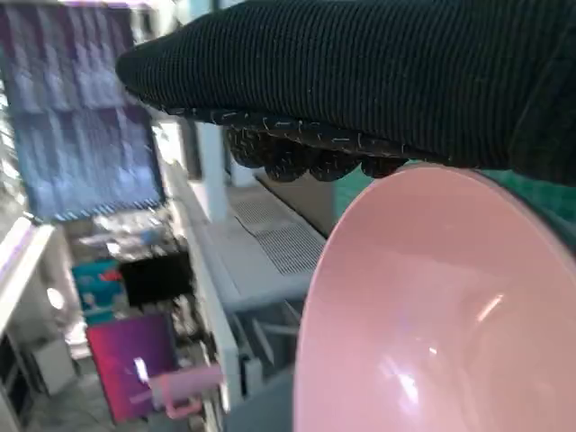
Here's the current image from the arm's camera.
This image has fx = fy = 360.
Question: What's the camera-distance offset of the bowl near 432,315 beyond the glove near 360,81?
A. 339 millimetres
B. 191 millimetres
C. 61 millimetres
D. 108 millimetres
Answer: D

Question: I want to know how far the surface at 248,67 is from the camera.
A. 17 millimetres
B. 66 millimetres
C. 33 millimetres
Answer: B

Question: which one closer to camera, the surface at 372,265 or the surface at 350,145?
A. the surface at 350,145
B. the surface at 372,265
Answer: A

